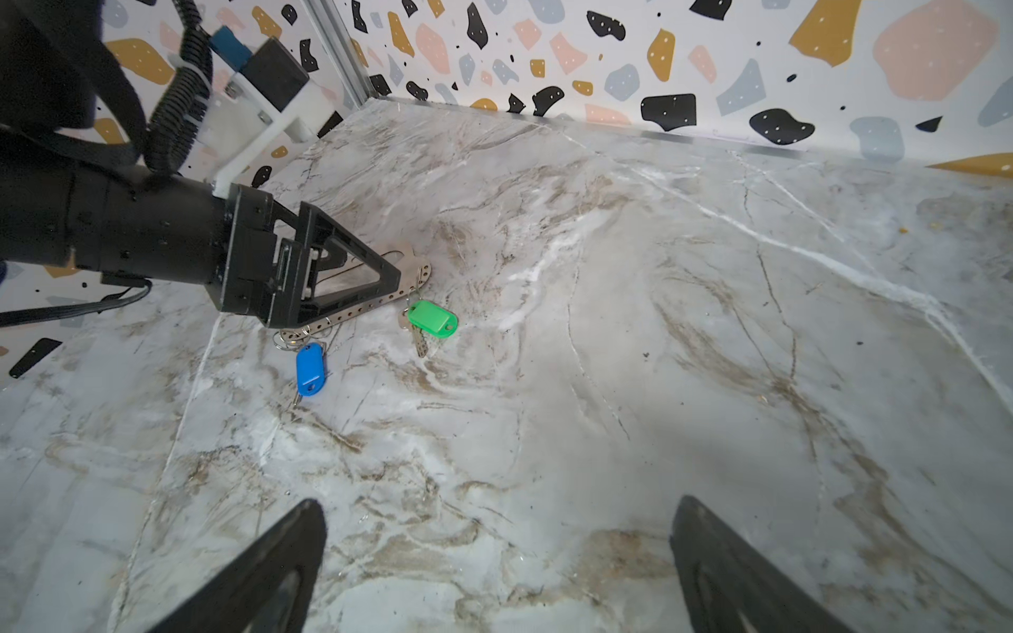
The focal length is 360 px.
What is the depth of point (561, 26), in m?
0.380
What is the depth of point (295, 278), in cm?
19.5
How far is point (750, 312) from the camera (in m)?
0.232
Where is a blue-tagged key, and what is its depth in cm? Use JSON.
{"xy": [311, 374], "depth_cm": 28.6}
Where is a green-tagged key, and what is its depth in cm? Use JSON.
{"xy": [434, 319], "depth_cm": 28.8}
